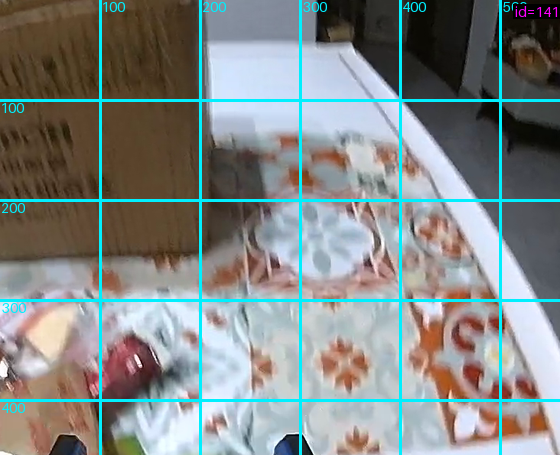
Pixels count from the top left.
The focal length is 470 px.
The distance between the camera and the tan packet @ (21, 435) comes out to 5.4 inches.
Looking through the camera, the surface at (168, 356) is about 8.6 inches away.
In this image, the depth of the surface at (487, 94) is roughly 90.3 inches.
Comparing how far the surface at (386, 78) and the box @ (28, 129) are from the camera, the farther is the surface at (386, 78).
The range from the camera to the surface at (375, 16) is 127.8 inches.
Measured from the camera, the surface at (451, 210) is 13.2 inches away.
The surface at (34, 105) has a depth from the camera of 7.9 inches.
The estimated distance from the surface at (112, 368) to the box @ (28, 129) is 5.0 inches.
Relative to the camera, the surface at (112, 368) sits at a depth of 7.4 inches.
